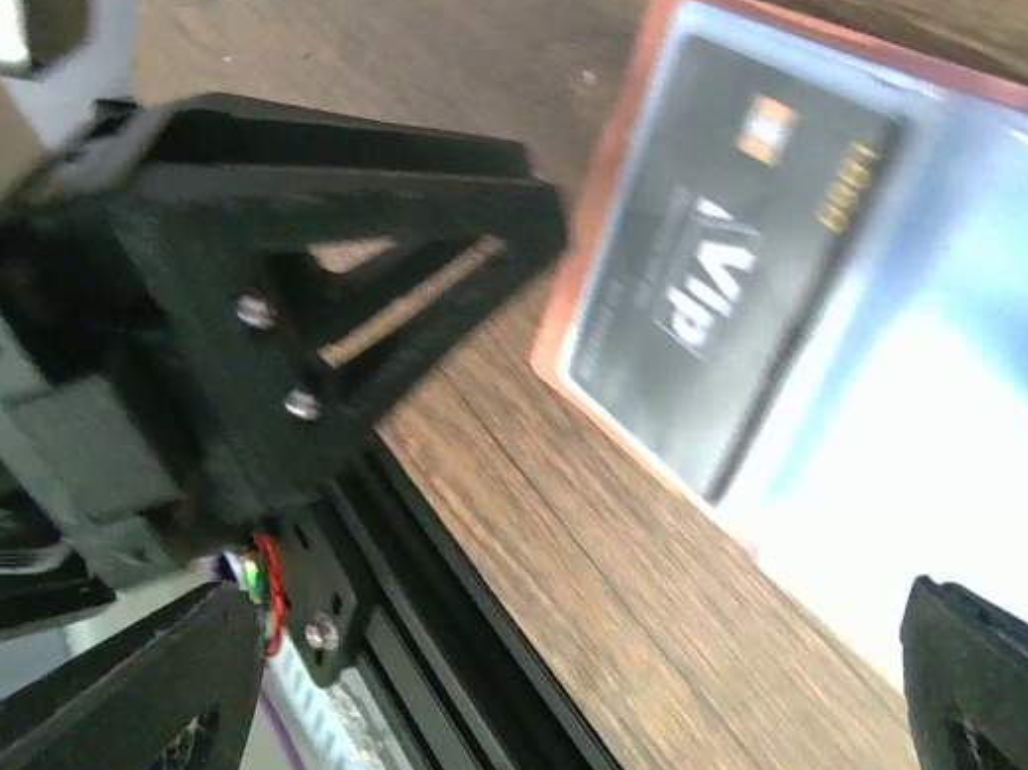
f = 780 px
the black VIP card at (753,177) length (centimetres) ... 8.5
